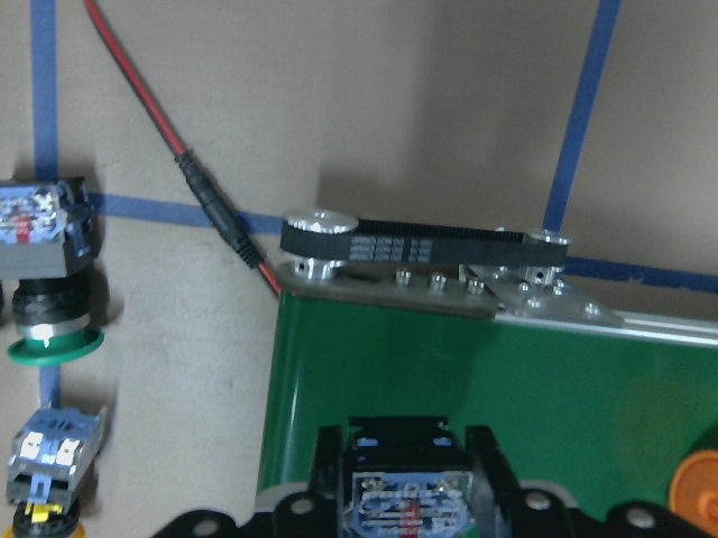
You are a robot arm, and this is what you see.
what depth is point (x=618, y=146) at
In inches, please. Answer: It's 10.0 in away.
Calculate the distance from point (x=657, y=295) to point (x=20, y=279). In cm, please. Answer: approx 31.2 cm
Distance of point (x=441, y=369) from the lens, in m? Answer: It's roughly 0.200 m from the lens.
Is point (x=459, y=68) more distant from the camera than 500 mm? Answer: No.
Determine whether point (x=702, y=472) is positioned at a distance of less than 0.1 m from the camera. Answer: No.
